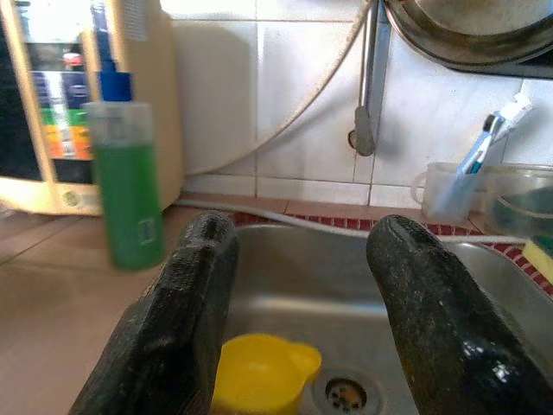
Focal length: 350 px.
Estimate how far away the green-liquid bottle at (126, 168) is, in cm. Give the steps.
Physical size ≈ 16.6 cm
Opposite edges: (116, 102), (143, 268)
Size in pixels = sqrt((143 - 116)^2 + (268 - 102)^2) = 168 px
Distance from the camera = focal length * physical size / size in pixels = 350 * 16.6 / 168 = 34.6 cm
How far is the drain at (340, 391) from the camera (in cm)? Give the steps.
Physical size ≈ 8.1 cm
Opposite edges: (313, 391), (378, 391)
Size in pixels = 378 - 313 = 65 px
Distance from the camera = focal length * physical size / size in pixels = 350 * 8.1 / 65 = 43.6 cm
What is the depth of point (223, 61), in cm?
52.6
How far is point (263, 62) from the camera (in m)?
0.519
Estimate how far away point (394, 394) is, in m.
0.422
